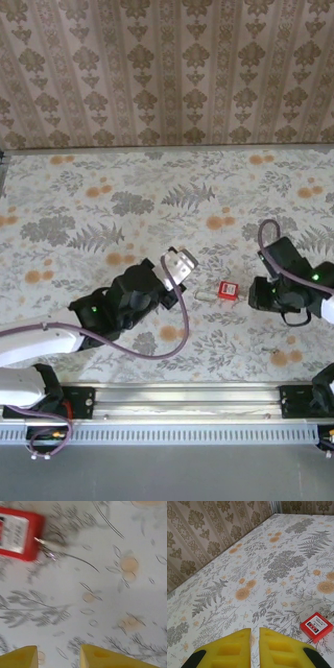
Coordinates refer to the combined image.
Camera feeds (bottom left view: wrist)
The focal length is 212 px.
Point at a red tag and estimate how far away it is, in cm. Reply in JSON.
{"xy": [11, 532], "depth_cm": 16.6}
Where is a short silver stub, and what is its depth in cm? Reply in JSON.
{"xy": [39, 540], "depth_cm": 17.3}
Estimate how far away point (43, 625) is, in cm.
19.3
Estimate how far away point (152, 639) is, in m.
0.17
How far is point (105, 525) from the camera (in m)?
0.17
